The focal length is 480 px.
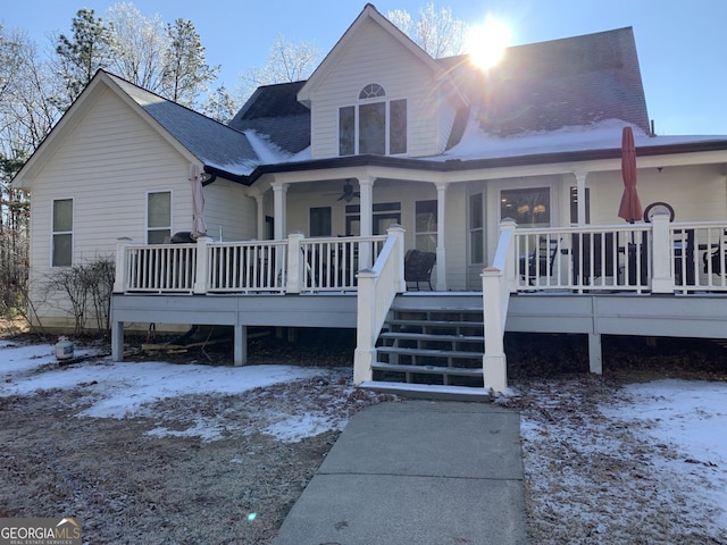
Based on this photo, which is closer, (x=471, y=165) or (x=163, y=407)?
(x=163, y=407)

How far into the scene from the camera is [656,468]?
132 inches

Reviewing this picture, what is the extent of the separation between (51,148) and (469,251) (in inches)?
391

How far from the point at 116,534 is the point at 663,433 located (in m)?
4.14

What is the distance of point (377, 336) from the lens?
6.05 m

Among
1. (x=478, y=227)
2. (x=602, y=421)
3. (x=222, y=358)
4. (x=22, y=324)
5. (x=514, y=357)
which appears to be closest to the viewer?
(x=602, y=421)

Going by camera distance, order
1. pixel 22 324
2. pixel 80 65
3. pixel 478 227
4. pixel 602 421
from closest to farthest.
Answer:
1. pixel 602 421
2. pixel 478 227
3. pixel 22 324
4. pixel 80 65

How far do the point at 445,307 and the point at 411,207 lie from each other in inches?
178

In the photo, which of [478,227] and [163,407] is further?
[478,227]

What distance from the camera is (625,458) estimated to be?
3555 mm

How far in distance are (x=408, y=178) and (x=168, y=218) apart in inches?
210

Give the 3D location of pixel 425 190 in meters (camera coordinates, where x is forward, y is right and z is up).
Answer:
(10.58, 1.36, 1.81)

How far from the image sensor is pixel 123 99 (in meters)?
10.6

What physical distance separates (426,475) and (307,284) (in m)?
4.50

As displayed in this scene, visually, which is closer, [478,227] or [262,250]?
[262,250]

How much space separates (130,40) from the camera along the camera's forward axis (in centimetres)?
2409

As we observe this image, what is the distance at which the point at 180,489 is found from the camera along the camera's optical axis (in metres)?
3.37

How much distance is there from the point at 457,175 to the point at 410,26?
58.0 feet

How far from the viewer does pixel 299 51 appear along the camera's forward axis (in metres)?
25.7

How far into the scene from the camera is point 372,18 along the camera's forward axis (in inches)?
408

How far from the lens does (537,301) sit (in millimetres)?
6281

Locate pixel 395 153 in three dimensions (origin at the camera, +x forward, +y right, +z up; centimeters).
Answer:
(1045, 70, 258)

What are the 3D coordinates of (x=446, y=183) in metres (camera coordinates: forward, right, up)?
(9.20, 1.60, 1.71)
